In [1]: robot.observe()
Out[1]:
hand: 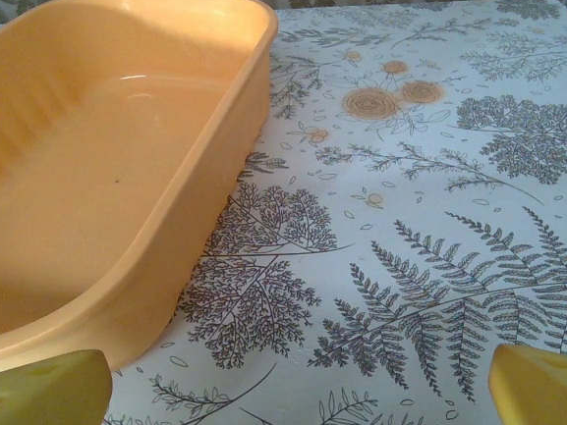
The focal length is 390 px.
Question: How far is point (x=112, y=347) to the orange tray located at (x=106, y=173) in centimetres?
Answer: Estimated: 13.3 cm.

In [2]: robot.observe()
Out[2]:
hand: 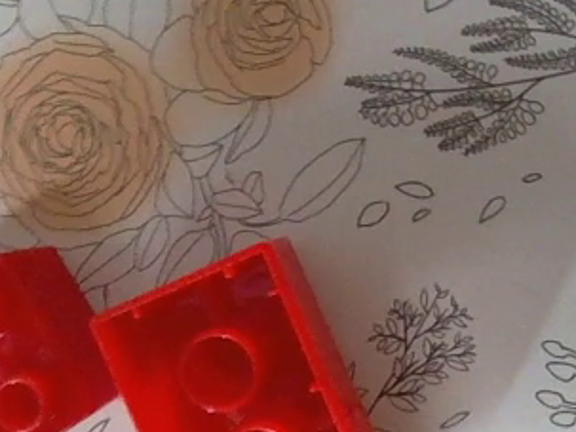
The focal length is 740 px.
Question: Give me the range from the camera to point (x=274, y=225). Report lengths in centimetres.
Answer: 13.8 cm or so.

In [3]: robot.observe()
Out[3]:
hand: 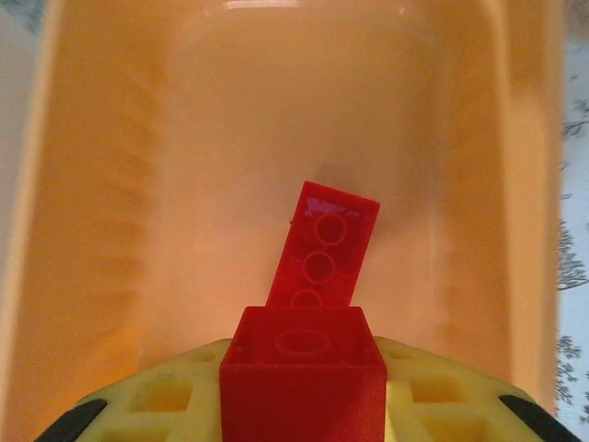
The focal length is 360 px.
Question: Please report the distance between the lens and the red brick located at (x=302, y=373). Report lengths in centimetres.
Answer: Depth: 6.3 cm.

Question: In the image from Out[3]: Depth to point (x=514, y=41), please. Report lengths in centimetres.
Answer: Approximately 12.0 cm.

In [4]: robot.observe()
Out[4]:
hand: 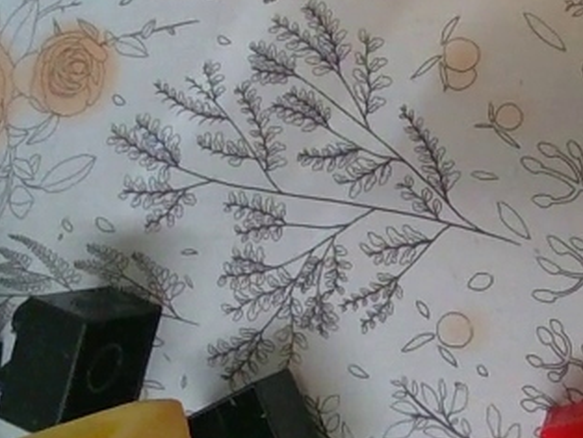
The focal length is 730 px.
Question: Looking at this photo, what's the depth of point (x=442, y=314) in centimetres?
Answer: It's roughly 18.1 cm from the lens.

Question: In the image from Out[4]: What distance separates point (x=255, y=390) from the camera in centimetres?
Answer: Around 17.7 cm.

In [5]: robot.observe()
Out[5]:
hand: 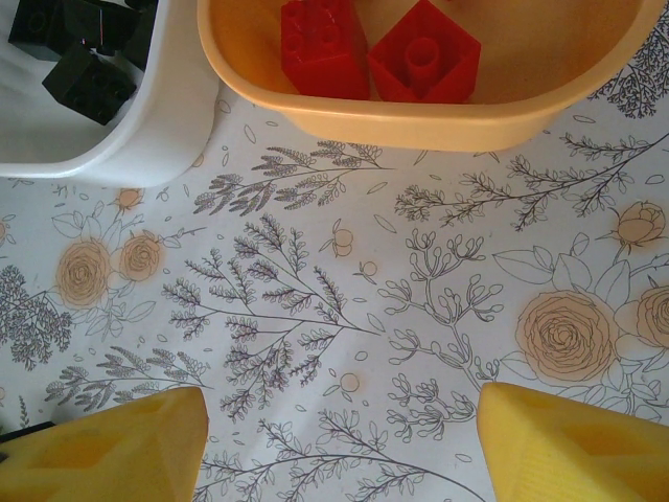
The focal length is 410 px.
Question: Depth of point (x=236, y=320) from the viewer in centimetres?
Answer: Approximately 21.3 cm.

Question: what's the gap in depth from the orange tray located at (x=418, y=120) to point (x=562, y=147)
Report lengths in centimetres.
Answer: My estimate is 4.7 cm.

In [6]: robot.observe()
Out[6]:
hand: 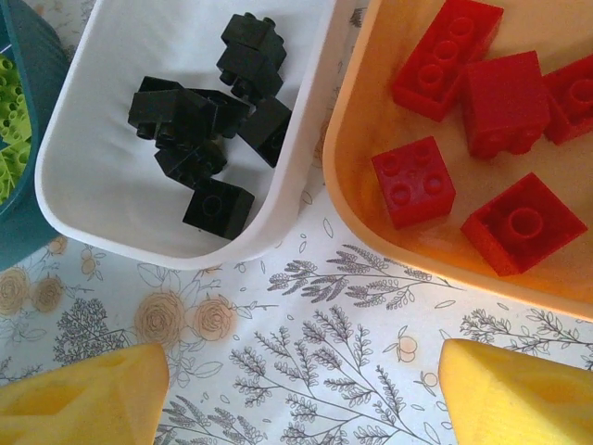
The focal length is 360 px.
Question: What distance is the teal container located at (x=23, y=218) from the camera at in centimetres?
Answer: Around 23.5 cm.

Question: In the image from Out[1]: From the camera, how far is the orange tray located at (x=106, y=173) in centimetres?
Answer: 23.8 cm from the camera.

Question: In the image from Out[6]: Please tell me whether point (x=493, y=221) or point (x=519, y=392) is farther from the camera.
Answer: Point (x=493, y=221).

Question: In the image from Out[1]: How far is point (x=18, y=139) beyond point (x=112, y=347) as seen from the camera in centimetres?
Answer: Roughly 10.5 cm farther from the camera.

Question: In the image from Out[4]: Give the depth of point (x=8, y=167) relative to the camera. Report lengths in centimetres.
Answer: 23.9 cm or so.

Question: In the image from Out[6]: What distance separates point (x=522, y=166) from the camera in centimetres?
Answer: It's about 19.5 cm away.

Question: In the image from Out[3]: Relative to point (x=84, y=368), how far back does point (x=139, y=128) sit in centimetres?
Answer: Roughly 2.3 cm farther from the camera.

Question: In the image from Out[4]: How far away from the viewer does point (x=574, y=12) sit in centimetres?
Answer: Approximately 16.7 cm.

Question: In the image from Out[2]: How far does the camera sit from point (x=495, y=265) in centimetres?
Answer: That's 13.1 cm.

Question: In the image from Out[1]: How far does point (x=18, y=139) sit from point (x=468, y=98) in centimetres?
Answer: Best guess: 30.4 cm.

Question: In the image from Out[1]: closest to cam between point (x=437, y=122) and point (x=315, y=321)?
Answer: Point (x=315, y=321) is nearer the lens.

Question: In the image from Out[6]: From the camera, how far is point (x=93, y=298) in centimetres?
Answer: The depth is 26.5 cm.

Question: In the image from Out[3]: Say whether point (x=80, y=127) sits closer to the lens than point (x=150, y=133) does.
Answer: Yes

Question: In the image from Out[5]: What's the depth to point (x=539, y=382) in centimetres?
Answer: Somewhere near 17.3 cm.

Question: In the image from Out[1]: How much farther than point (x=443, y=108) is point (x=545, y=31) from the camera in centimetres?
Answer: Close to 6.6 cm.

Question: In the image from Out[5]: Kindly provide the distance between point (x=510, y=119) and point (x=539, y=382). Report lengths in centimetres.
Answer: They're about 11.2 cm apart.

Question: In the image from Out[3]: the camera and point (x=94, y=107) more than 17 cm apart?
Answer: No

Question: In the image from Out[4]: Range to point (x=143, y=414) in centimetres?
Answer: 9.0 cm, roughly.

